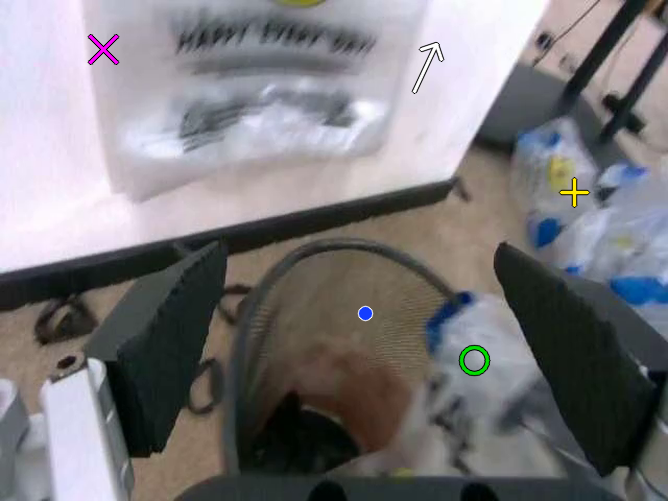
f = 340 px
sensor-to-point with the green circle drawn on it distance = 25.0 centimeters.
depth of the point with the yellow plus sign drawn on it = 75.3 centimeters.
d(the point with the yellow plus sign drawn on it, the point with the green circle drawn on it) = 68.4 centimeters.
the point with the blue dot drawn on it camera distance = 34.4 centimeters.
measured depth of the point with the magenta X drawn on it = 25.0 centimeters.
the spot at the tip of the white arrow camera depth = 51.0 centimeters.
